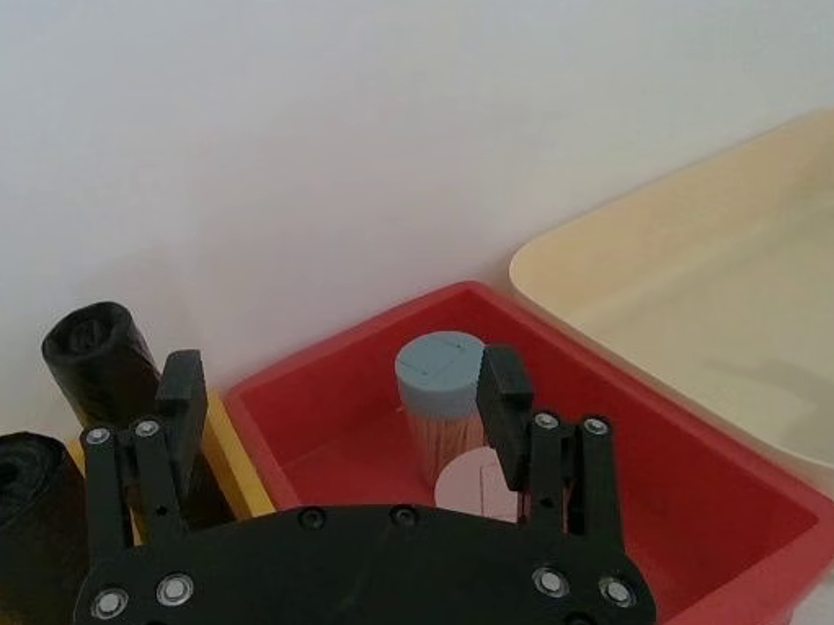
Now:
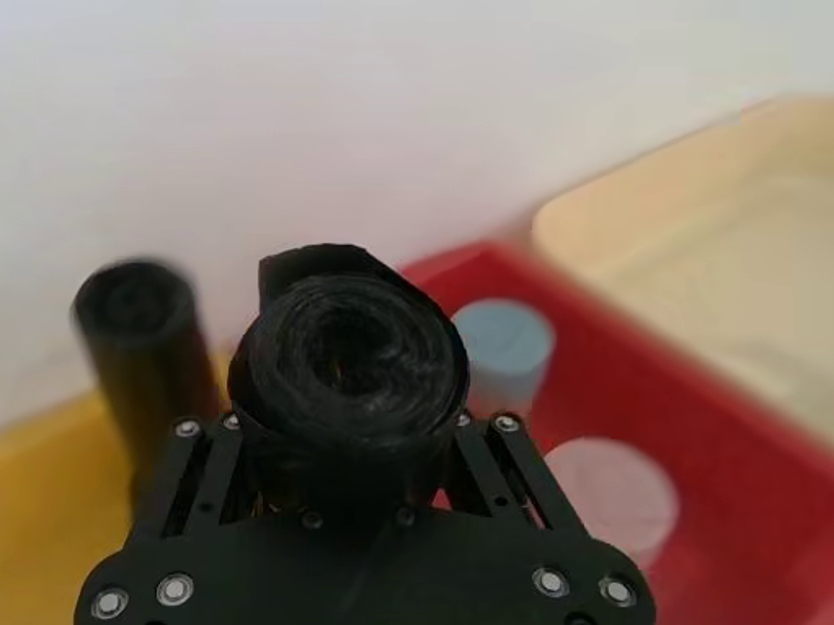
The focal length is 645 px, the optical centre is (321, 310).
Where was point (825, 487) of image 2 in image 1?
[747, 485]
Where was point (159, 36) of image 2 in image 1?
[116, 138]
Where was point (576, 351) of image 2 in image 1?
[543, 375]
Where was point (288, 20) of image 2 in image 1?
[222, 113]
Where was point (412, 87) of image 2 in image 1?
[352, 151]
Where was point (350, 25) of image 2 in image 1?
[279, 109]
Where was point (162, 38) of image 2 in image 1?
[119, 139]
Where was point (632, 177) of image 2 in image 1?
[629, 210]
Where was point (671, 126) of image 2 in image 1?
[667, 157]
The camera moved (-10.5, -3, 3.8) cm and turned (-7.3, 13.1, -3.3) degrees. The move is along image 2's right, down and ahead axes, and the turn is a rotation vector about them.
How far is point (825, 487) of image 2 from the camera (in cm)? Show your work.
Match in image 1: (747, 485)
Lens distortion: small
Corrected for the turn = (747, 485) rotated by (7.3, -13.1, 3.3) degrees = (546, 402)
Disparity in x = 546 - 825 = -279 px
Pixels from centre = 546 - 321 = 225 px
Depth = (focal length * move right - pixels from centre * move ahead) / disparity = (645 * (-10.5) - 225 * 3.8) / (-279) = (-6772.5 - 855) / (-279) = -7627.5 / (-279) = 27.3 cm
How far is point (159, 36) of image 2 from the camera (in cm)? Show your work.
Match in image 1: (116, 138)
Lens distortion: small
Corrected for the turn = (116, 138) rotated by (7.3, -13.1, 3.3) degrees = (-63, 3)
Disparity in x = -63 - 159 = -222 px
Pixels from centre = -63 - 321 = -384 px
Depth = (focal length * move right - pixels from centre * move ahead) / disparity = (645 * (-10.5) - (-384) * 3.8) / (-222) = (-6772.5 - (-1459.2)) / (-222) = -5313.3 / (-222) = 23.9 cm
